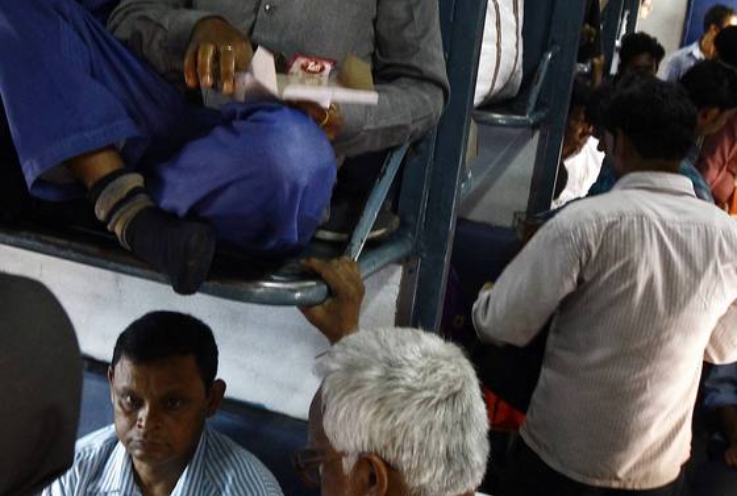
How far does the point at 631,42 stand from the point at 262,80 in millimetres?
7237

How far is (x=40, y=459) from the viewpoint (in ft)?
3.71

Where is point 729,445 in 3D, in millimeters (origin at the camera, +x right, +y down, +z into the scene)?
(1476, 804, 4678)

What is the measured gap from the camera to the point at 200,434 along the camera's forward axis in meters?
3.02

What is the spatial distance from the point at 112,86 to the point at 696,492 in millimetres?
3407

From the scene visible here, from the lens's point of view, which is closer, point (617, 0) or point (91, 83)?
point (91, 83)

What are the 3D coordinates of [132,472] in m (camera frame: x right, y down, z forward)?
(-0.65, 0.61, 2.96)

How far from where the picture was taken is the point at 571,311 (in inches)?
141

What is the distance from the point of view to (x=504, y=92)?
4.82m

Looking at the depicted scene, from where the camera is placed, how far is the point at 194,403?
2962 millimetres

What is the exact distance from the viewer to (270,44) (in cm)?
261

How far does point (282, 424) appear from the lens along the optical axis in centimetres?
355

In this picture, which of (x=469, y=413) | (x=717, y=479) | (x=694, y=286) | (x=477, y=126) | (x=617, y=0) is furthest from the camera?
(x=617, y=0)

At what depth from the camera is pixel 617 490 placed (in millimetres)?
3730

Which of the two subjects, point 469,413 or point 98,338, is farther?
point 98,338

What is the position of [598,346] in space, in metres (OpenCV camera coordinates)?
(0.72, 0.31, 3.55)

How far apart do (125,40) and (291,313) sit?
1193mm

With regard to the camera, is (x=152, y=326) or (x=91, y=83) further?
(x=152, y=326)

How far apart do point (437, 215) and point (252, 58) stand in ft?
2.89

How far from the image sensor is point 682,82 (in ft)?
20.4

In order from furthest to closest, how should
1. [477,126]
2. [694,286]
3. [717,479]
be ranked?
[477,126]
[717,479]
[694,286]

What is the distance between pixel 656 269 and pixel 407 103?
1.27 m

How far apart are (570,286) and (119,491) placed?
5.06ft
